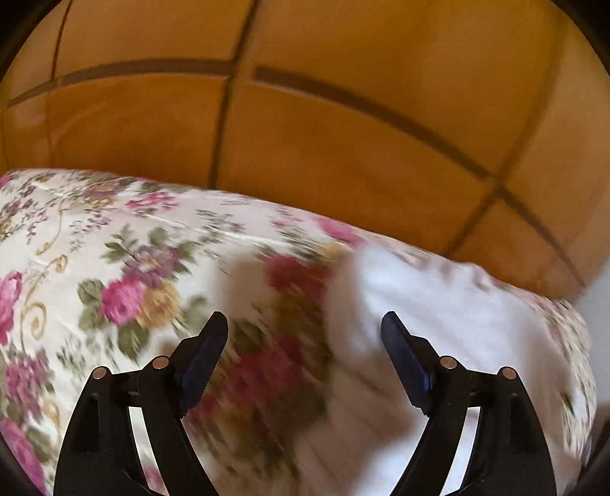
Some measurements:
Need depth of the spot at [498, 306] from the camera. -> Roughly 228 mm
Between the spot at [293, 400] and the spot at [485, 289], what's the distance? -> Roughly 274 mm
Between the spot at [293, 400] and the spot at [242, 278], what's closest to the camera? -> The spot at [293, 400]
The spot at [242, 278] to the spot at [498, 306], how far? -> Roughly 312 mm
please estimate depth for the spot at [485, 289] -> Roughly 241 mm
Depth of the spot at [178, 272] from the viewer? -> Roughly 150 mm
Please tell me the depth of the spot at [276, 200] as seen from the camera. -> Roughly 306 mm
